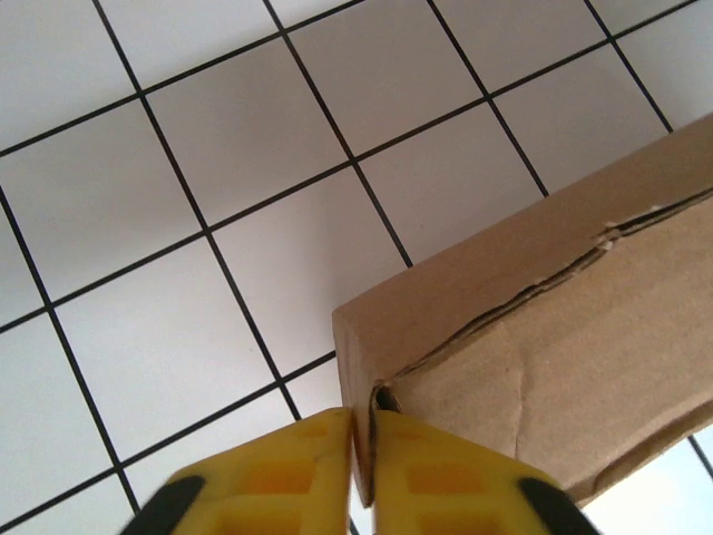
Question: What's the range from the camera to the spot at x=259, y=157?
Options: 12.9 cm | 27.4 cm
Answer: 27.4 cm

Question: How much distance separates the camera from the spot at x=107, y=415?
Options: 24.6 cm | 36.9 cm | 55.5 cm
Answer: 24.6 cm

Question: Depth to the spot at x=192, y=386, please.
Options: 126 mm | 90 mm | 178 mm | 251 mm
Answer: 251 mm

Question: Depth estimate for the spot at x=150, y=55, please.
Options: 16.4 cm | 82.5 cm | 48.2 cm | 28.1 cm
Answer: 28.1 cm

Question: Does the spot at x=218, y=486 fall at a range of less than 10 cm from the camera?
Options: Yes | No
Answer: Yes

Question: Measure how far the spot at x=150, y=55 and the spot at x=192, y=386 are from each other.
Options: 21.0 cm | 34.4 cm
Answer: 21.0 cm

